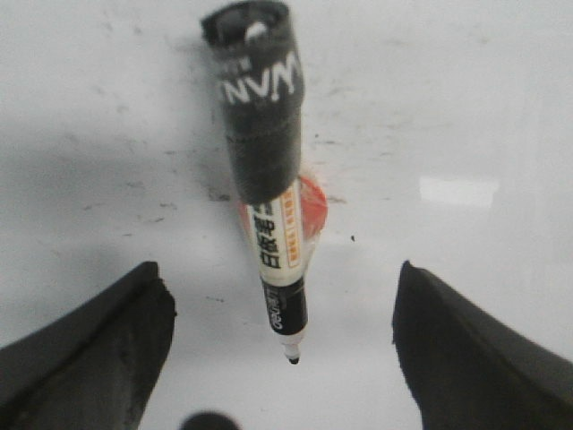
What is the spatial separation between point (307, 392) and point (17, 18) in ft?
0.720

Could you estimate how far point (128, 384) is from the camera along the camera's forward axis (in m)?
0.100

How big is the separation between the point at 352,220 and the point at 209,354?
0.375 feet

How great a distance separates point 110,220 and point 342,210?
82 millimetres

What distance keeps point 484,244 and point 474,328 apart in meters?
0.087

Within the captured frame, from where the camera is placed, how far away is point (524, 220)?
152mm

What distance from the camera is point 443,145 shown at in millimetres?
131

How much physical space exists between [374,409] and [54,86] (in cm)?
23.5

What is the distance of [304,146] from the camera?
13.3 centimetres

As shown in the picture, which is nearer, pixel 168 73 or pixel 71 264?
pixel 168 73

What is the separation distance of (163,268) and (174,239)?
0.059ft

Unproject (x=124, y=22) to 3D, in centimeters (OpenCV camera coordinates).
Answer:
(-4.0, -4.2, 10.8)

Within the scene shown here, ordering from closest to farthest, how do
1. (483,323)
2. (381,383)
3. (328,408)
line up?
(483,323) → (381,383) → (328,408)

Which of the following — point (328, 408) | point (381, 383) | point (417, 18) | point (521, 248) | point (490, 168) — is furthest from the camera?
point (328, 408)

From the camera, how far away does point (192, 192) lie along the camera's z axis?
0.480 ft

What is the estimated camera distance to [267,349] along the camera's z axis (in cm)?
21.6

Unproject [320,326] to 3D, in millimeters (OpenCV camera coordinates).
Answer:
(15, 60, 201)

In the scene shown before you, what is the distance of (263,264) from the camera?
0.138m

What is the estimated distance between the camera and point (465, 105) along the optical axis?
12.2 centimetres

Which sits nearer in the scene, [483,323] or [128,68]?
[483,323]

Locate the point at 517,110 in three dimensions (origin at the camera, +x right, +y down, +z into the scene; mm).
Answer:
(64, -23, 123)

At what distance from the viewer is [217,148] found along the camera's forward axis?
0.438ft

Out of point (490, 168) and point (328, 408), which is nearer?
point (490, 168)
